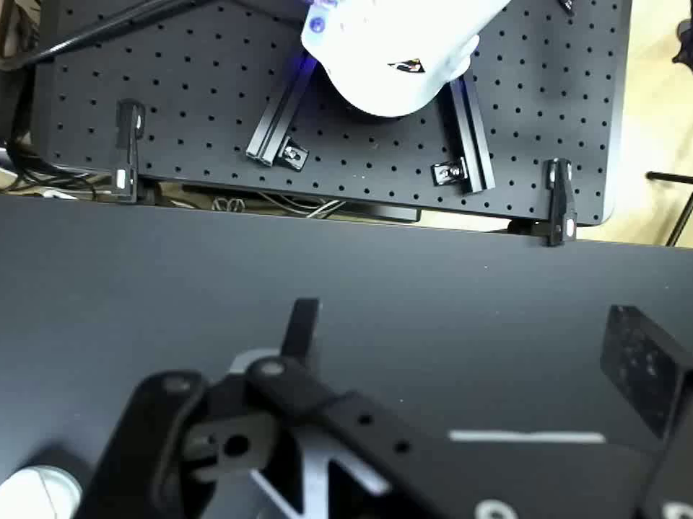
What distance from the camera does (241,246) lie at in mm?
602

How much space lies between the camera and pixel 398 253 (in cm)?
63.0

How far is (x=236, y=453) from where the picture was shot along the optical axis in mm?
115

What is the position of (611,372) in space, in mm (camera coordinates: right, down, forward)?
(79, 34, 155)

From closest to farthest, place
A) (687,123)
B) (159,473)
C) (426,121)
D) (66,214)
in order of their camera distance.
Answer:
(159,473) < (66,214) < (426,121) < (687,123)

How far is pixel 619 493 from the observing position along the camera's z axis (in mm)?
82

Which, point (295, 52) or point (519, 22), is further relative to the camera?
point (519, 22)

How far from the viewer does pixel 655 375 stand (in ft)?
0.428

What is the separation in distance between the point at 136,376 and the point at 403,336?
0.994 ft

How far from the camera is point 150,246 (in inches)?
23.10

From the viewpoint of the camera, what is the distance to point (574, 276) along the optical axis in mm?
667

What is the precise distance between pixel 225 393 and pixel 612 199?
0.671 metres

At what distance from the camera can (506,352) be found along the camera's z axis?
65.5cm

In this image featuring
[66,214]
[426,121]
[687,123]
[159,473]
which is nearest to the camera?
[159,473]

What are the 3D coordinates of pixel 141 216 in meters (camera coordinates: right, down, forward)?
(-0.222, -0.047, 0.585)

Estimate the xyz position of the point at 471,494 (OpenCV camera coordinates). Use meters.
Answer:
(0.017, 0.032, 0.072)

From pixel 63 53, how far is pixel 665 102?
153.9cm

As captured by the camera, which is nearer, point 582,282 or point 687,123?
point 582,282

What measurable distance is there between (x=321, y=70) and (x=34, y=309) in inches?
15.99

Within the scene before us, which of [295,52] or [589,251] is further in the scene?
[589,251]

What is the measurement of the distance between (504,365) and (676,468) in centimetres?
60.6

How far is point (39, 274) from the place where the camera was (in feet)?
1.871

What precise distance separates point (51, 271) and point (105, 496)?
0.564m
